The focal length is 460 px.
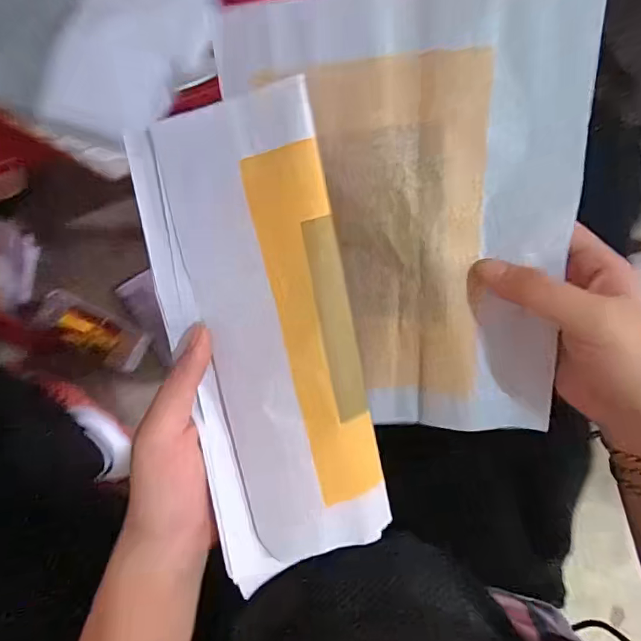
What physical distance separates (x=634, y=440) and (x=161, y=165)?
0.283 m

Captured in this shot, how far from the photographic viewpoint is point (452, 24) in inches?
8.23

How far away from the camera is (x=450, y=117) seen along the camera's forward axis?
0.220 meters

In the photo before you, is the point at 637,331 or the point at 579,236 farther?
the point at 579,236

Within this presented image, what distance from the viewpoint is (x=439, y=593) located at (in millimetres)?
316

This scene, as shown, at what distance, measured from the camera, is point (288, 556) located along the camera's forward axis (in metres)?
0.253

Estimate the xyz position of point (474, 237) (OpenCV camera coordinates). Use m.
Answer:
(0.082, -0.044, 0.243)

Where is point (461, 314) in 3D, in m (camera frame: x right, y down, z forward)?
(0.079, -0.004, 0.256)

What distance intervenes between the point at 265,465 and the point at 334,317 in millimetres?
90

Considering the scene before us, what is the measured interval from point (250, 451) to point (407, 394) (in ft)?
0.345

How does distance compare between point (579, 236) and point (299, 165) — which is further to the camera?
point (579, 236)

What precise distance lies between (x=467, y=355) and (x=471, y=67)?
14.9 cm

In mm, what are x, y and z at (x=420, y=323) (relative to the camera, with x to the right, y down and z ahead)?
(58, 2, 266)

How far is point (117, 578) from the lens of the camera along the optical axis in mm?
235

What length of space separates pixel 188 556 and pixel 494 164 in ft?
0.851

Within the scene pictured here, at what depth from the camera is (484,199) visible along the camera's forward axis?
0.776 feet

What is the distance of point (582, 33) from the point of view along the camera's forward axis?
0.674ft

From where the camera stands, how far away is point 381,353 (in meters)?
0.282

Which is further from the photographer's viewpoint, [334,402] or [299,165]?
[334,402]

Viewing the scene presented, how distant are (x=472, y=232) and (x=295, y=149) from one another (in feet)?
0.338

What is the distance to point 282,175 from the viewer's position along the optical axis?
210mm
